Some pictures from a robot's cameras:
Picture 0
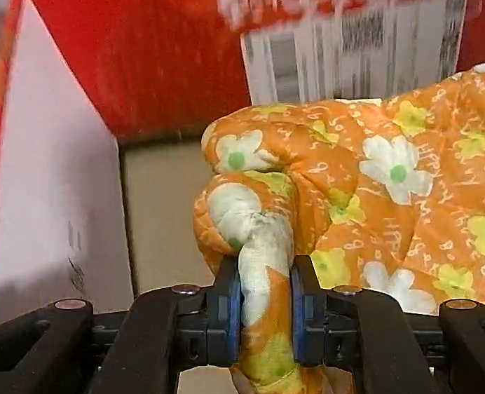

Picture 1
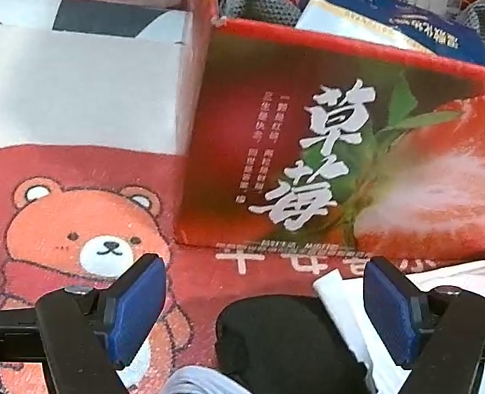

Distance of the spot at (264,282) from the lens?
262 mm
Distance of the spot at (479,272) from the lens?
274 mm
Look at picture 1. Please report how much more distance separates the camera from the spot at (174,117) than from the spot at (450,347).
268 mm
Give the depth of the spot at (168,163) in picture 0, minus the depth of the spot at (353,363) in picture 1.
82 mm
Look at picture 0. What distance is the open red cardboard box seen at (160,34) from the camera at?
236 mm
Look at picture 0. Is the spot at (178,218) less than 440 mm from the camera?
yep
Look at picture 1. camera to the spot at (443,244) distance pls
278 mm
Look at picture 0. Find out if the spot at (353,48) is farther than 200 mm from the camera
yep
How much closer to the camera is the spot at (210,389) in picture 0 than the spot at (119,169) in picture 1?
77 mm
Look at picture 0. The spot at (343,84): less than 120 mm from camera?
nope
